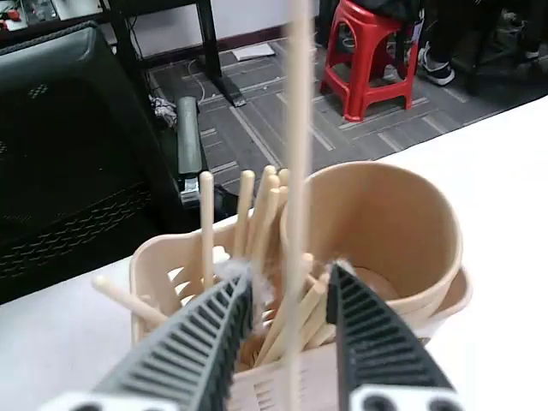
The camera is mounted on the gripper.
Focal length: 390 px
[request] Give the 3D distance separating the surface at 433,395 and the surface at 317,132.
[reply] 148.3 cm
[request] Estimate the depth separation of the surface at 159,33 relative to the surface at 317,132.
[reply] 29.8 cm
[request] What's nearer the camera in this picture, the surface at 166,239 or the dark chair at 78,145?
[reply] The surface at 166,239
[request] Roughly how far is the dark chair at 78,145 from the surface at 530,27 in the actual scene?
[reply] 176.1 cm
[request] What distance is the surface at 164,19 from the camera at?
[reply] 178.2 cm
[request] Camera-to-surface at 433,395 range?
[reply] 7.4 cm
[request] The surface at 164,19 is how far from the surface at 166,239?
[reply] 184.2 cm
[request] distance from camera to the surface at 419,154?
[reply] 41.7 cm
